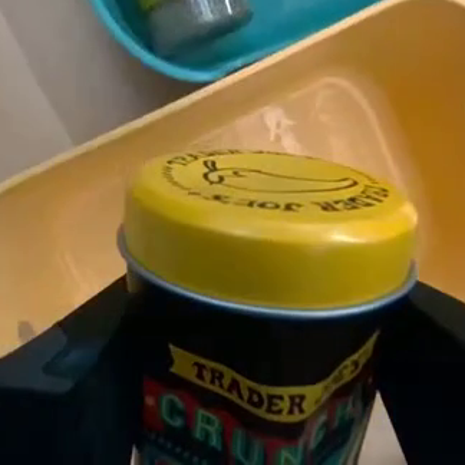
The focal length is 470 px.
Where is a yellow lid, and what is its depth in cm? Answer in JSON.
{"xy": [267, 228], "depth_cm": 6.3}
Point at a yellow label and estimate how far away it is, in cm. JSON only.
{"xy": [287, 405], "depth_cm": 7.1}
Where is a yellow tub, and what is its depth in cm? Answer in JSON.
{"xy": [360, 99], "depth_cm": 22.9}
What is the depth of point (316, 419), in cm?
7.3
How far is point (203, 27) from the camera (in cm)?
18.6
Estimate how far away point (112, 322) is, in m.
0.07
